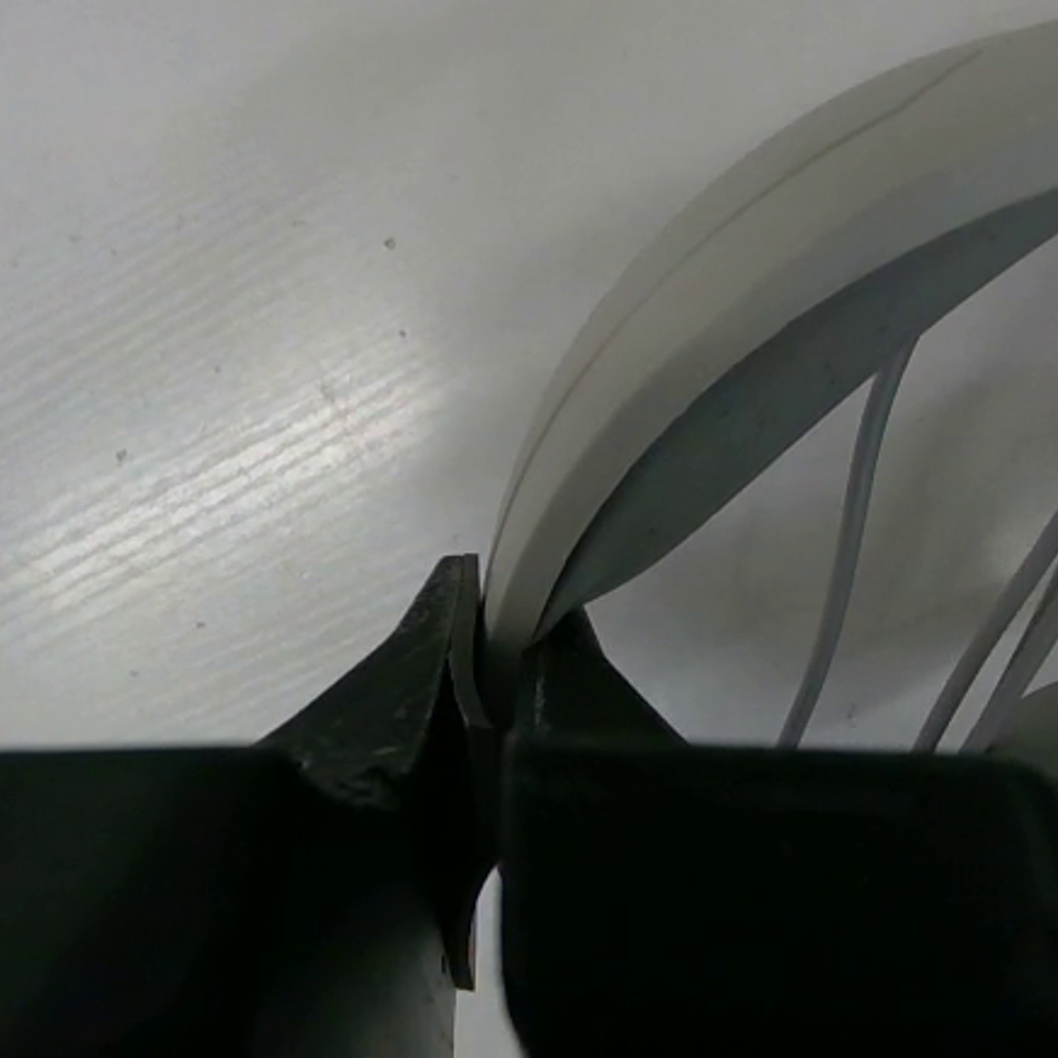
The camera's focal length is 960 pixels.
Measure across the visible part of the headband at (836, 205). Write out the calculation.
Real size: about 2.6 cm
Endpoints: (789, 129), (916, 333)
Size in pixels = sqrt((916 - 789)^2 + (333 - 129)^2) = 240 px
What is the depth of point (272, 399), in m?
0.244
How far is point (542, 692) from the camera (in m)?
0.094
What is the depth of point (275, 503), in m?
0.247
